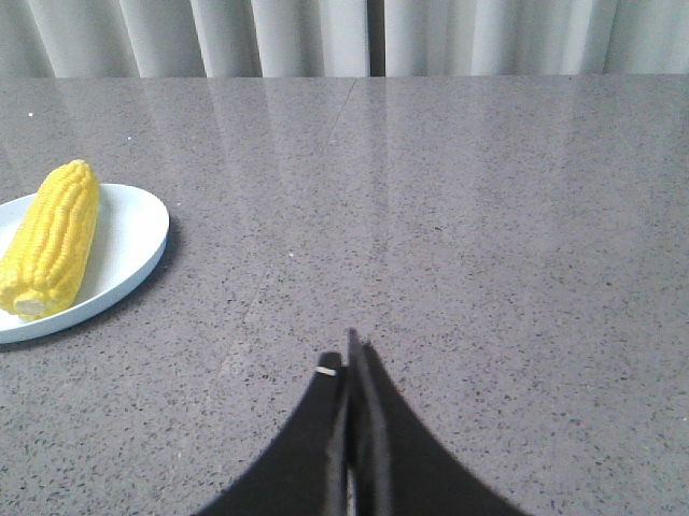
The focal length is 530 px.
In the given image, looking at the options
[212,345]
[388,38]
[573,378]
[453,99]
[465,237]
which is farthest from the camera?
[388,38]

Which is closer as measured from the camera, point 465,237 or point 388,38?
point 465,237

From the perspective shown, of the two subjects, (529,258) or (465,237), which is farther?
(465,237)

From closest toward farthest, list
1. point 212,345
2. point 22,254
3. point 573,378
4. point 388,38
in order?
point 573,378, point 212,345, point 22,254, point 388,38

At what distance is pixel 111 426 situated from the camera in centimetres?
29.1

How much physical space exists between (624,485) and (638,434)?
0.03 metres

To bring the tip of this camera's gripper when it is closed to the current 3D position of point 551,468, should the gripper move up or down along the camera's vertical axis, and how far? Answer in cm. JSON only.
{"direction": "down", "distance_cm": 7.4}

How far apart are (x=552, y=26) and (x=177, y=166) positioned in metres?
0.49

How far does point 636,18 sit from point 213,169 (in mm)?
538

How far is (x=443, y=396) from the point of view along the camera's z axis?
291mm

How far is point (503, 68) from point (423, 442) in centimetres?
71.0

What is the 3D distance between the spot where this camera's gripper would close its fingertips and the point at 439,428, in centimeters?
17.7

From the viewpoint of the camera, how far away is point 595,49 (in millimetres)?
671

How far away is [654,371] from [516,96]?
42.2cm

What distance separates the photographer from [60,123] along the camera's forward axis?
66.5 centimetres

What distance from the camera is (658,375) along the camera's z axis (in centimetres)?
29.2

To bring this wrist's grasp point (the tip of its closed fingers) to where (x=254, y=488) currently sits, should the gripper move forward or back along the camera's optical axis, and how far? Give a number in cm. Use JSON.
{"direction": "back", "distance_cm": 5.0}

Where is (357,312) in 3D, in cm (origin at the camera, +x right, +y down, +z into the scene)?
(1.1, 4.4, 34.9)

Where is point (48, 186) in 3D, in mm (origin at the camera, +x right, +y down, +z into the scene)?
(-234, -47, 428)

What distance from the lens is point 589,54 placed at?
2.197 feet

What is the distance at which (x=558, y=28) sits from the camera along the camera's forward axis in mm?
668

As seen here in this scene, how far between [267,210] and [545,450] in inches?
11.44

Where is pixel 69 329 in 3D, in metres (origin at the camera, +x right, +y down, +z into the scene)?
(-0.181, 0.056, 0.357)

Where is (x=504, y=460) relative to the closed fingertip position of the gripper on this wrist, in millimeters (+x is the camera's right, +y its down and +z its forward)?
(76, 72, 142)

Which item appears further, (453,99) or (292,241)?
(453,99)

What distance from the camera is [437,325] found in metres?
0.34

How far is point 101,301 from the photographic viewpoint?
35.4 centimetres
